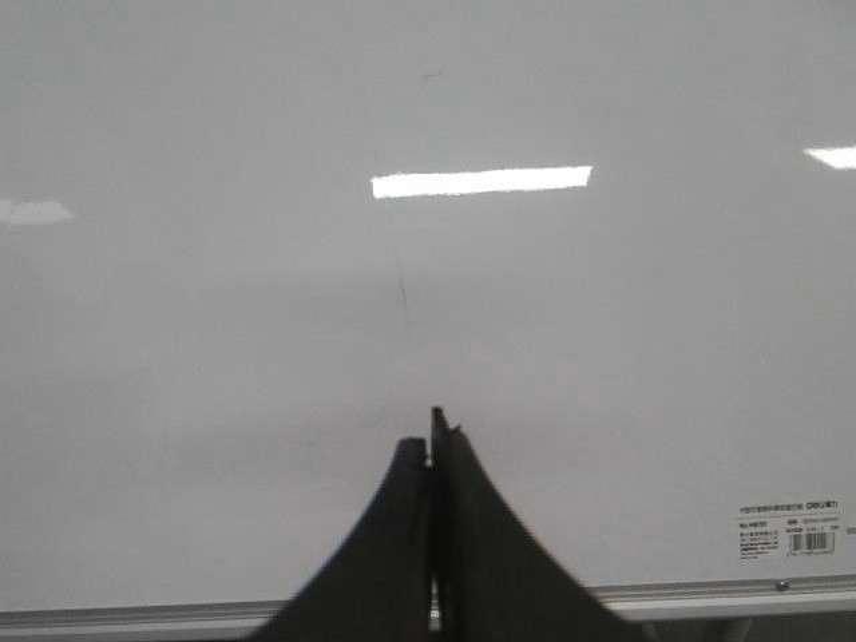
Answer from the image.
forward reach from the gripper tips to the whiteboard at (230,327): 18.4 centimeters
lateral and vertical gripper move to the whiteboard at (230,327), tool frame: left 9.4 centimeters, down 4.6 centimeters
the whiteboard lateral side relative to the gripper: left
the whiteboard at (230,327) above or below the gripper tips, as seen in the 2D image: above
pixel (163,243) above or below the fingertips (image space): above
